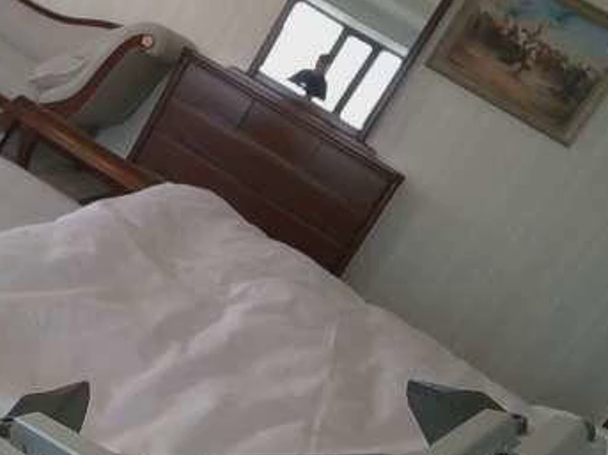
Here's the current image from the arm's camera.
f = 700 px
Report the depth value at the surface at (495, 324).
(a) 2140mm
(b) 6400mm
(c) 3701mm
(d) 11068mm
(c)
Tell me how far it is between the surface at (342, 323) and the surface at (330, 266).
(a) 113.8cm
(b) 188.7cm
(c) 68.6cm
(b)
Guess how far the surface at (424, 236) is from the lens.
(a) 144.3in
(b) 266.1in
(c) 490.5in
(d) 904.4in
(a)
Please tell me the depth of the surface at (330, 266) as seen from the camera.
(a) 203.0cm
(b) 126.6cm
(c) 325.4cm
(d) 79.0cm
(c)
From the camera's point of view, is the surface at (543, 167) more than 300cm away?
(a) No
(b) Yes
(b)
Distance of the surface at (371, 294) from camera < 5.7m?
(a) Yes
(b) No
(a)
